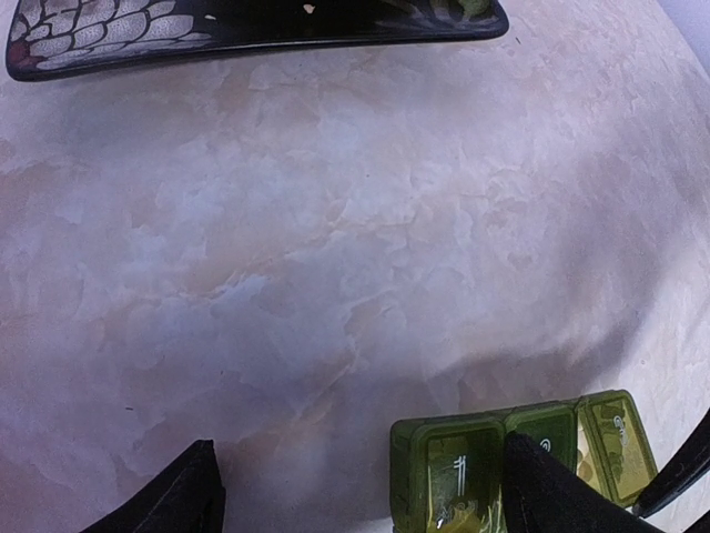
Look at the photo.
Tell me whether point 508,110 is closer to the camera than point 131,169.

no

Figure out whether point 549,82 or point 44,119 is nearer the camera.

point 44,119

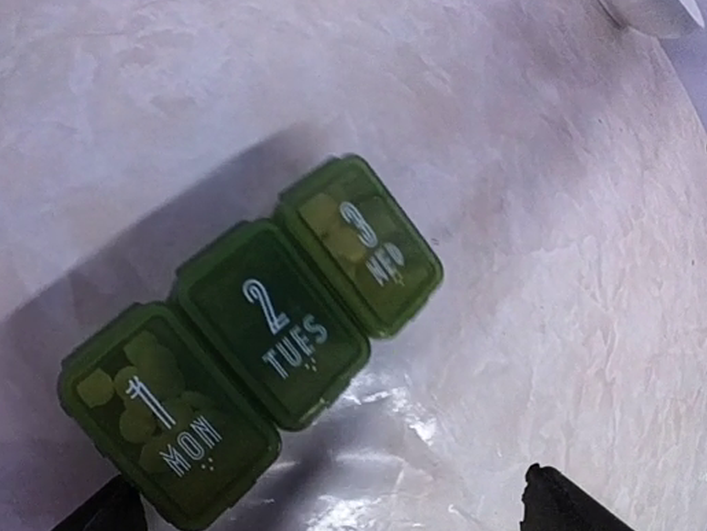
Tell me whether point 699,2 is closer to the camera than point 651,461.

no

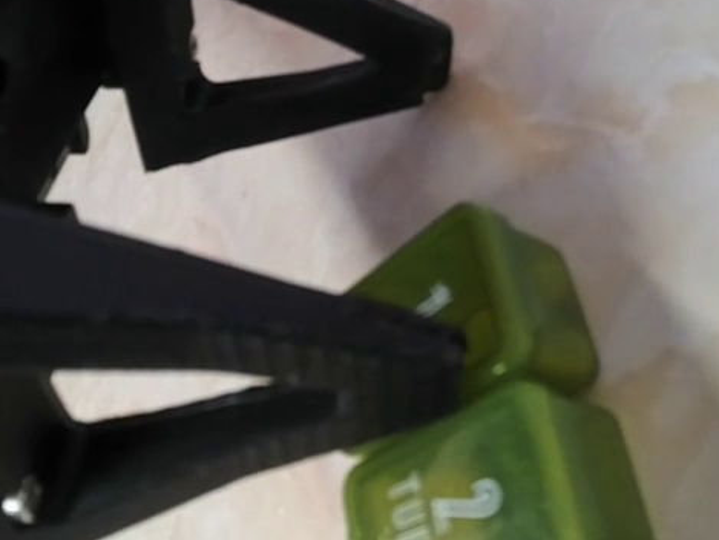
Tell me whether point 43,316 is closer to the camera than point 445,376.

yes

